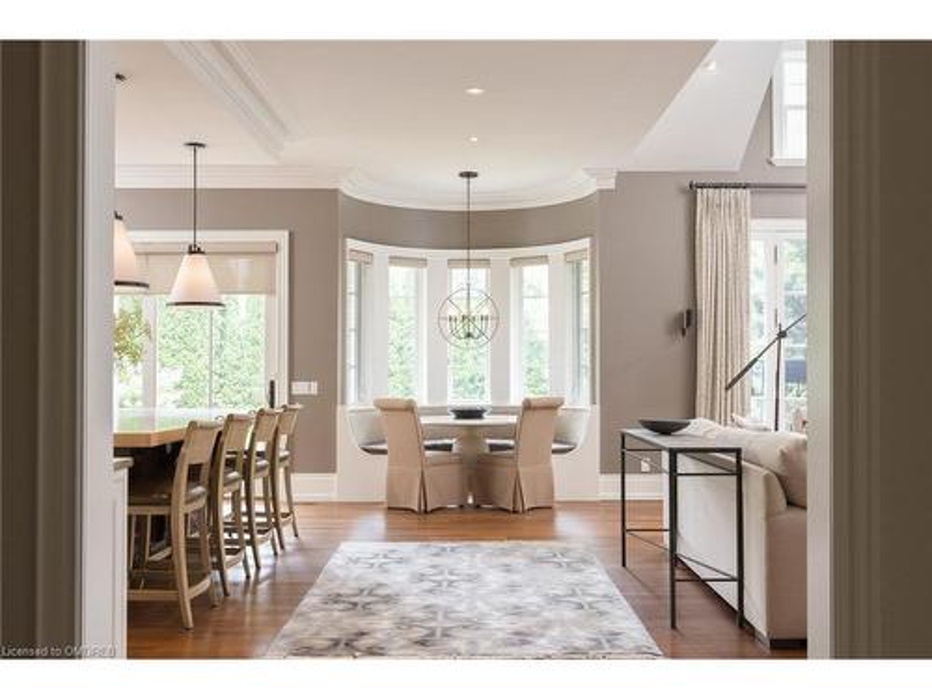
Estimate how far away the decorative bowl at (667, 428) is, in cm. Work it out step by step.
Edge pixels: (639, 423), (689, 424)
Actual size: about 27.2 cm
Size in pixels = sqrt((689 - 639)^2 + (424 - 423)^2) = 50 px
Focal length: about 840 px
Depth = focal length * actual size / size in pixels = 840 * 27.2 / 50 = 457.0 cm
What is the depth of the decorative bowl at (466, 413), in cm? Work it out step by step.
Edge pixels: (449, 411), (487, 411)
Actual size: about 32.4 cm
Size in pixels = 487 - 449 = 38 px
Depth = focal length * actual size / size in pixels = 840 * 32.4 / 38 = 716.2 cm
